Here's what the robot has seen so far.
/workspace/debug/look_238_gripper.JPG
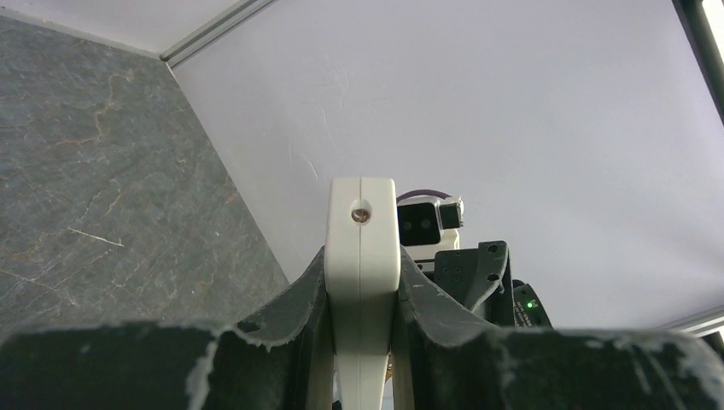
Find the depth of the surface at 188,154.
Approx. 0.704 metres
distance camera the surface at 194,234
Approx. 0.622 metres
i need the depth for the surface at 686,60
Approx. 0.688 metres
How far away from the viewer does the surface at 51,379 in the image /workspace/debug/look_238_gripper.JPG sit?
Approx. 0.031 metres
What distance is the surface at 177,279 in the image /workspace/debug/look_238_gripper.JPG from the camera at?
Approx. 0.542 metres
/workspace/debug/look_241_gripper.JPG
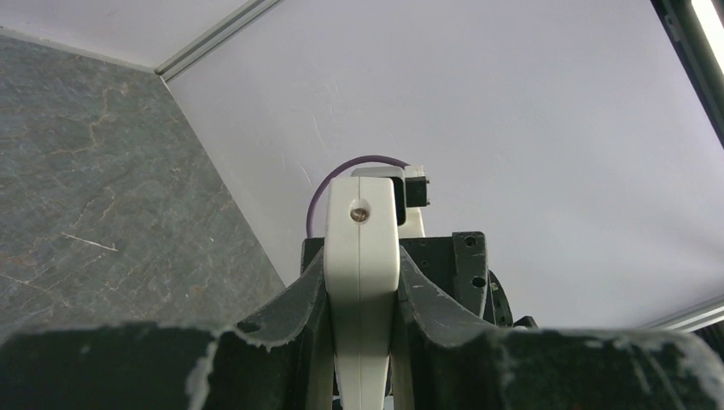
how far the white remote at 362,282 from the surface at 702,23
Approx. 0.901 metres
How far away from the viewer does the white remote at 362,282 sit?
Approx. 0.100 metres
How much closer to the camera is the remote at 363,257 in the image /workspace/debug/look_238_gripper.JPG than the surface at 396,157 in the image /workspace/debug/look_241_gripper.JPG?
0.706 metres
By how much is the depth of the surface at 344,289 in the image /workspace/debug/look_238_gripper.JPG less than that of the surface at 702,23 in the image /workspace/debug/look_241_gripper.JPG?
0.558 metres
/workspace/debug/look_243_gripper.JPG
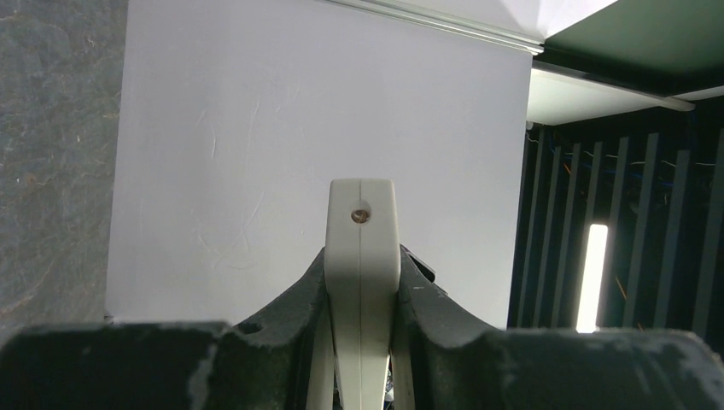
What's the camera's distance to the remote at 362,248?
Approx. 0.102 metres
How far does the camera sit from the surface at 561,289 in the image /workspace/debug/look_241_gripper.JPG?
Approx. 0.808 metres
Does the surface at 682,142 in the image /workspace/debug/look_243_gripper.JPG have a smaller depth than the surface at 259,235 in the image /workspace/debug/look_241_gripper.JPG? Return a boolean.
False
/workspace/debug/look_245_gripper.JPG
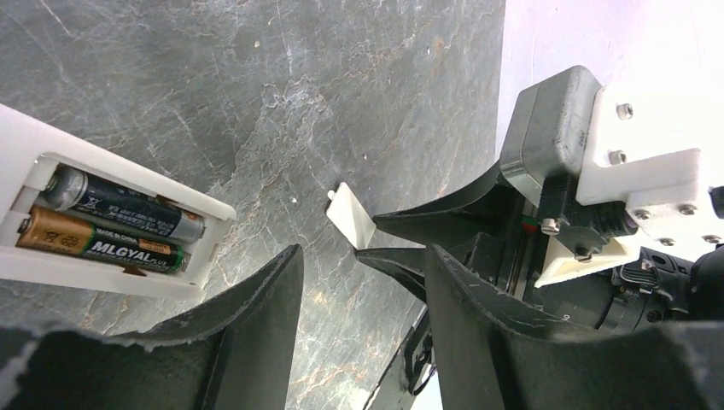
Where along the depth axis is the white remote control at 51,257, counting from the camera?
Approx. 0.088 metres
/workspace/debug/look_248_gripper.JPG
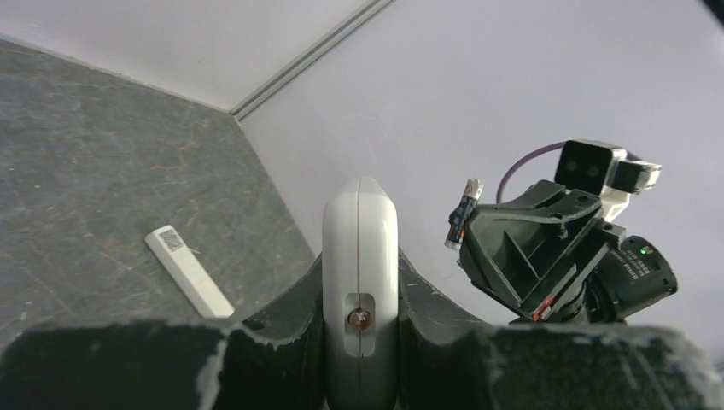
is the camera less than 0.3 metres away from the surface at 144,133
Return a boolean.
False
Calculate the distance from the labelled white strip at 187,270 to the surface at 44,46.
Approx. 0.377 metres
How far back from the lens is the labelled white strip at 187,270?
Approx. 0.478 metres
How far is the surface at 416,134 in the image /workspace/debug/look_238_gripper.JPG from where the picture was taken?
Approx. 0.784 metres
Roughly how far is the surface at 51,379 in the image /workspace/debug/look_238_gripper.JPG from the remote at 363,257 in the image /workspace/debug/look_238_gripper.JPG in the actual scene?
Approx. 0.076 metres
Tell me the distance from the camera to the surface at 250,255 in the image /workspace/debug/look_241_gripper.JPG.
Approx. 0.788 metres
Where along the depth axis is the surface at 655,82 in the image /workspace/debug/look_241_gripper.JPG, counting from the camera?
Approx. 0.712 metres
